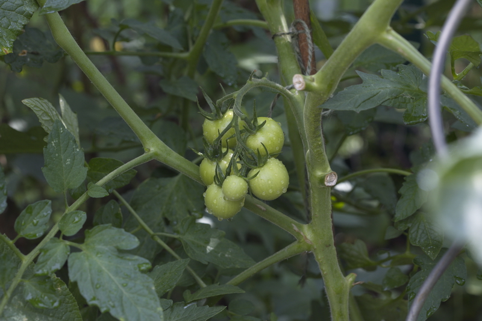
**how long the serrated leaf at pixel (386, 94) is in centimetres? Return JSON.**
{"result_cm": 7.7}

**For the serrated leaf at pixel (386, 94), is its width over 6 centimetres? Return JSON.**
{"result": false}

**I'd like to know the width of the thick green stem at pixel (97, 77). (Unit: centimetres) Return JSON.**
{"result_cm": 0.9}

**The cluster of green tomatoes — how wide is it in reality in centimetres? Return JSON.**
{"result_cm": 7.0}

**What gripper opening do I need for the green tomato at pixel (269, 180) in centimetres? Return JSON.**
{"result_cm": 3.1}

